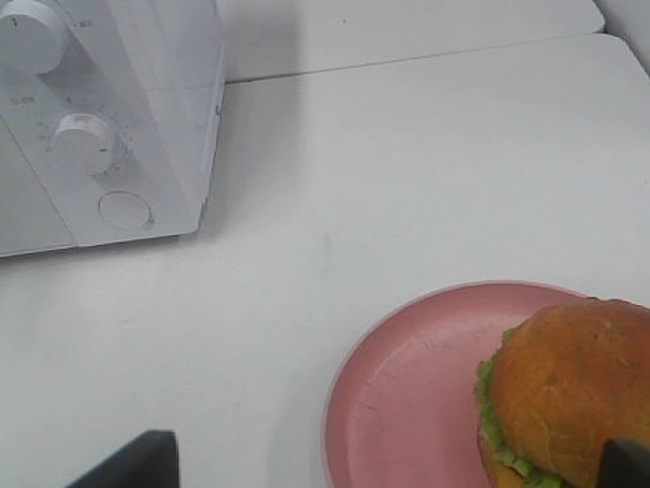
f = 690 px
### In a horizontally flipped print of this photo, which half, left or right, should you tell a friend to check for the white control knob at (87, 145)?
right

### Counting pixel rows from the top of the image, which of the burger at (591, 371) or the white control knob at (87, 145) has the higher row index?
the burger

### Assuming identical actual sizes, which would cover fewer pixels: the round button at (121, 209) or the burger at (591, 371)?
the round button

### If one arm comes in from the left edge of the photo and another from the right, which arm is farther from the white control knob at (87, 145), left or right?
right

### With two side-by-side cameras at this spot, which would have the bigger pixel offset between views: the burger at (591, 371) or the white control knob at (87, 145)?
the burger

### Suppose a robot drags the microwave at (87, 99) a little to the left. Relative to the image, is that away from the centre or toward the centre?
away from the centre

